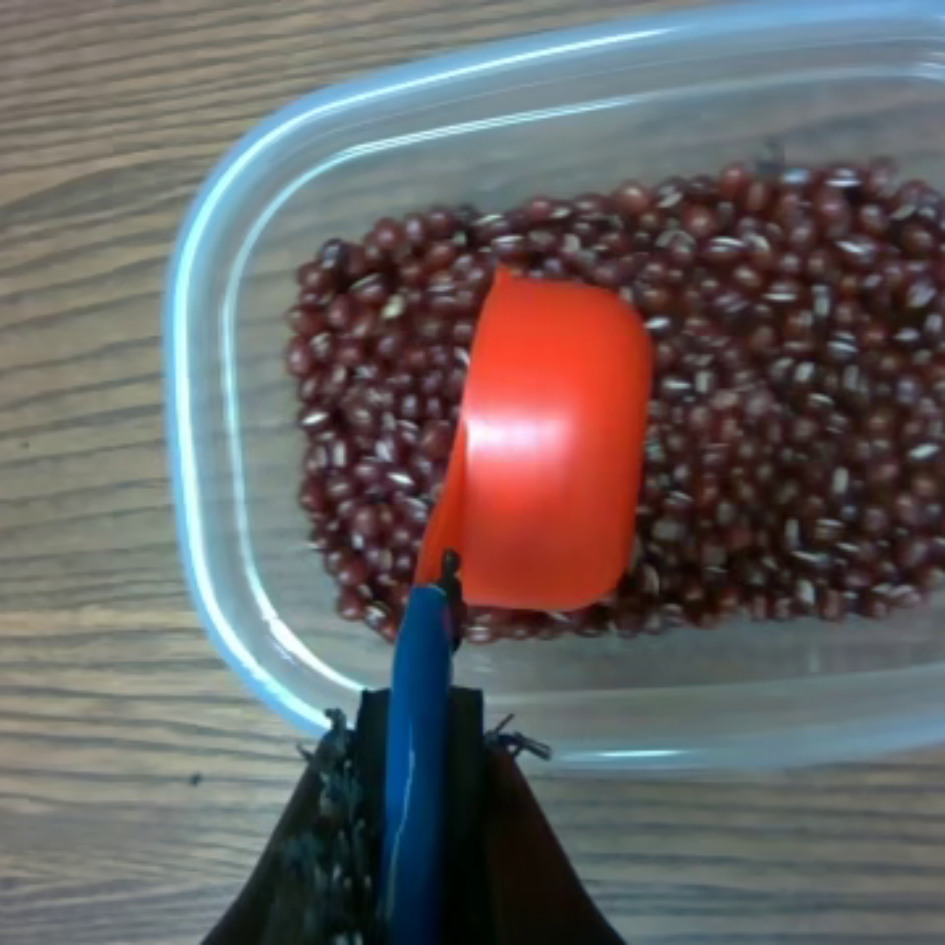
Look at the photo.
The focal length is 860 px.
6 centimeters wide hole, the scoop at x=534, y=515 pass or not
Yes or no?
Yes.
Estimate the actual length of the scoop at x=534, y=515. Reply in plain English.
It measures roughly 5.8 centimeters.
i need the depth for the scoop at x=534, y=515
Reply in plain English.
The scoop at x=534, y=515 sits about 13.9 centimeters away.
